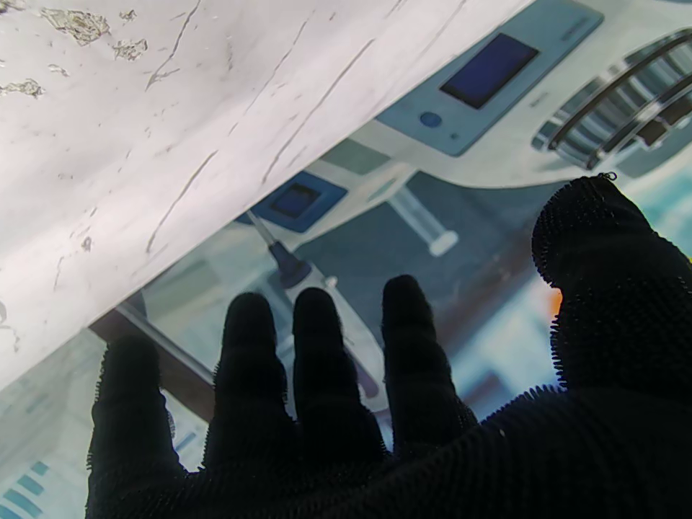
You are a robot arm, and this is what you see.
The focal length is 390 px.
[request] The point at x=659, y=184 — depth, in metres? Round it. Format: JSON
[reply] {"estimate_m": 0.47}
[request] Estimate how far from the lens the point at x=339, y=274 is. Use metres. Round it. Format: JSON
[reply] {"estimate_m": 0.49}
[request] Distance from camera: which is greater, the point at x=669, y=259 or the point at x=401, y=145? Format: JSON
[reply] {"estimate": "point at x=401, y=145"}
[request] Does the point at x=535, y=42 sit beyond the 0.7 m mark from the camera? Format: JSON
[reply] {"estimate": false}
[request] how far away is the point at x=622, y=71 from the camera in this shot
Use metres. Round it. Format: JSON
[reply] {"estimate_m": 0.51}
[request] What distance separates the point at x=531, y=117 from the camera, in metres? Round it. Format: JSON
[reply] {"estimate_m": 0.51}
